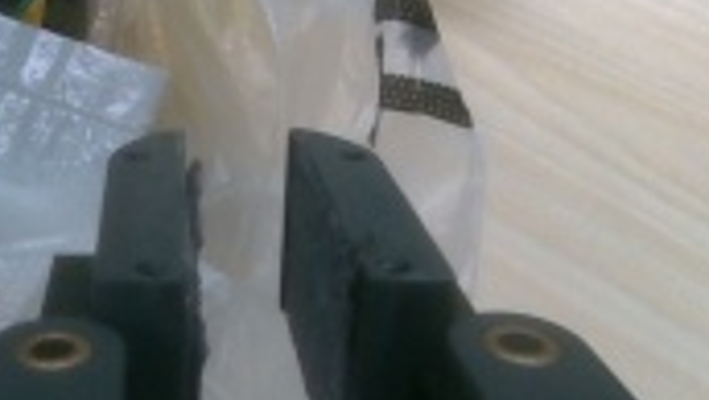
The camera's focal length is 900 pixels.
The surface at <455, 377> and the surface at <673, 80> are 23.9 centimetres apart.
Along the camera's viewing axis, the surface at <682, 6> is 30.4 centimetres out.
Measured from the camera, the surface at <595, 167> is 27.3 centimetres away.
From the lens, the surface at <599, 187> is about 27.0 centimetres away.
Seen from the camera, the surface at <673, 80> lies at a depth of 29.1 centimetres.
The segment joining the surface at <595, 167> and the surface at <694, 311> has a length of 4.5 centimetres.
